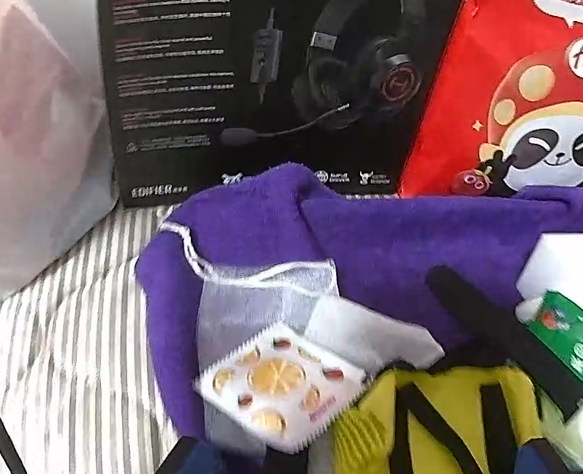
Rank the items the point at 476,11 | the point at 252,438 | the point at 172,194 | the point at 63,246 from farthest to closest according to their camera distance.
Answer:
the point at 172,194, the point at 63,246, the point at 476,11, the point at 252,438

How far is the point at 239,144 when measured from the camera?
0.955 feet

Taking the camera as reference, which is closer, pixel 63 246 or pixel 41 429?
pixel 41 429

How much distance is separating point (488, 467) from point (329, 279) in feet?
0.429

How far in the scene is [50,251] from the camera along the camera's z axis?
10.53 inches

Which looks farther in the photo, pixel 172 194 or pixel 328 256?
pixel 172 194

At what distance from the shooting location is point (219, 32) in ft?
0.765

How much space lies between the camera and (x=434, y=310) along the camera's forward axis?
0.266 meters

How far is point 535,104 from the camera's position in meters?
0.276

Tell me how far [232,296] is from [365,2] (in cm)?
18.3

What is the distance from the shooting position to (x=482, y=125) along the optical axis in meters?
0.289

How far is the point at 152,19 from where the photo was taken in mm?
218

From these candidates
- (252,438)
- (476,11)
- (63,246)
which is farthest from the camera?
(63,246)

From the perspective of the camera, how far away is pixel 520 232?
1.009ft

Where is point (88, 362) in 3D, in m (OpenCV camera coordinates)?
(-0.120, 0.066, 0.233)

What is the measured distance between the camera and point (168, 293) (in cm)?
22.6

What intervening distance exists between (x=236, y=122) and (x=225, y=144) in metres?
0.018

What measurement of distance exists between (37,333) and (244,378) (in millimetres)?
145

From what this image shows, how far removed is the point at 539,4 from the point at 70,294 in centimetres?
34.8

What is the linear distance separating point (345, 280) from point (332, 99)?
11.6cm

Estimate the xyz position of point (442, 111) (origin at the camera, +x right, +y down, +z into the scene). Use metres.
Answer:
(0.099, -0.089, 0.285)

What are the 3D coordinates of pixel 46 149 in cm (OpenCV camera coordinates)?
(-14.2, -5.6, 22.7)

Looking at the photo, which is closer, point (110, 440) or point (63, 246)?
point (110, 440)
